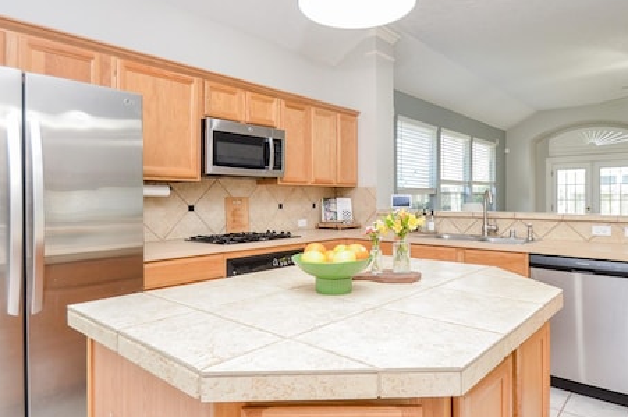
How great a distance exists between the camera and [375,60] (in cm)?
410

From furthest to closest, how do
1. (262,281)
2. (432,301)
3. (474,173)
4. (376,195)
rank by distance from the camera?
(474,173) → (376,195) → (262,281) → (432,301)

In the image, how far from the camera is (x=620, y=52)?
14.8ft

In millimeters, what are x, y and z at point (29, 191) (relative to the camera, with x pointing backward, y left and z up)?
(-1860, 1185, 74)

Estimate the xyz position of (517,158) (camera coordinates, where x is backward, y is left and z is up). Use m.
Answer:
(-7.86, -3.95, 0.97)

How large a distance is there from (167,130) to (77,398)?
5.15 ft

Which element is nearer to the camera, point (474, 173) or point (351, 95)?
point (351, 95)

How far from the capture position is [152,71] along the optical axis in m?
2.69

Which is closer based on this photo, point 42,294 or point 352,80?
point 42,294

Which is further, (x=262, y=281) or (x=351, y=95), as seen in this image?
(x=351, y=95)

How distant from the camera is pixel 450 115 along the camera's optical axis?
6234 mm

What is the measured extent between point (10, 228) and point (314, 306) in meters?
1.37

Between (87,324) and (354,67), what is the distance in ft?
12.0

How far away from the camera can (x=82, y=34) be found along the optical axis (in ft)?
8.85

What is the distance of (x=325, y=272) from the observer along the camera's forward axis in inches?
52.3

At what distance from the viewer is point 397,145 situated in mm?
5177

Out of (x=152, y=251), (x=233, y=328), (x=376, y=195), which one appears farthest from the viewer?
(x=376, y=195)

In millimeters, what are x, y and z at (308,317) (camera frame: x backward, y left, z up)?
(-1145, 11, -290)

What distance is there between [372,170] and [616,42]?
3011 mm

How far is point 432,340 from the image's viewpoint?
0.94 meters

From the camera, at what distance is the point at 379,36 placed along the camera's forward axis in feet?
13.3

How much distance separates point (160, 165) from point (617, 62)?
536cm

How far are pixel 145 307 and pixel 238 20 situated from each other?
2847 millimetres
